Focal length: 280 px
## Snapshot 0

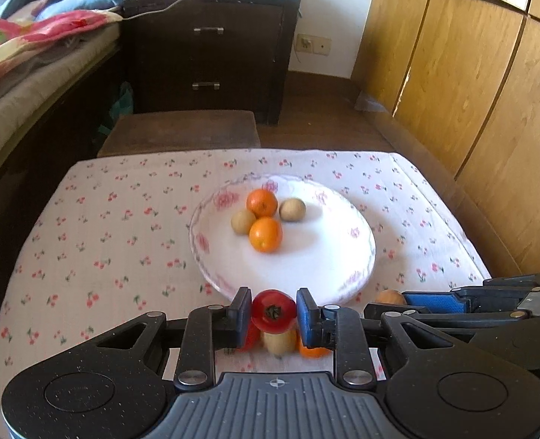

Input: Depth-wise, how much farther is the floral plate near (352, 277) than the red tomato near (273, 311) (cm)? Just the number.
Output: 11.5
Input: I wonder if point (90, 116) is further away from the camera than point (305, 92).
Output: no
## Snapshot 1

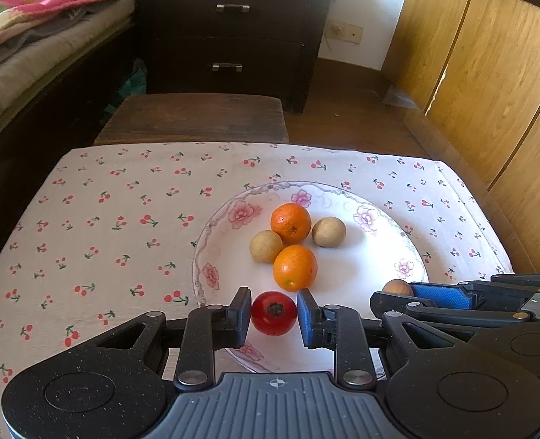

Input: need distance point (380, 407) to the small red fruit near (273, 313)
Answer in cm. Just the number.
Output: 9.0
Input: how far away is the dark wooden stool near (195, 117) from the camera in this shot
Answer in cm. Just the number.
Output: 38.5
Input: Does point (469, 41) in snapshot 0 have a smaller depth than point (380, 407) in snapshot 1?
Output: no
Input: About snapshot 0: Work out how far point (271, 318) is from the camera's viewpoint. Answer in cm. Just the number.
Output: 13.4
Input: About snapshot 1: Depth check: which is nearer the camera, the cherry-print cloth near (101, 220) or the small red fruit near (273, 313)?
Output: small red fruit
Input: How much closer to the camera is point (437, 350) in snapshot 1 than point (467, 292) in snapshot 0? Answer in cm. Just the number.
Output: 7.8
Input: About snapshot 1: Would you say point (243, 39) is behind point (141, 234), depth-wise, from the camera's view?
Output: yes
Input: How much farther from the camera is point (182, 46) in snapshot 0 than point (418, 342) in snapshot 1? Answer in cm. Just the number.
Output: 66.2
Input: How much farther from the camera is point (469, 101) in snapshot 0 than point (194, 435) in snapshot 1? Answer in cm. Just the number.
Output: 59.0
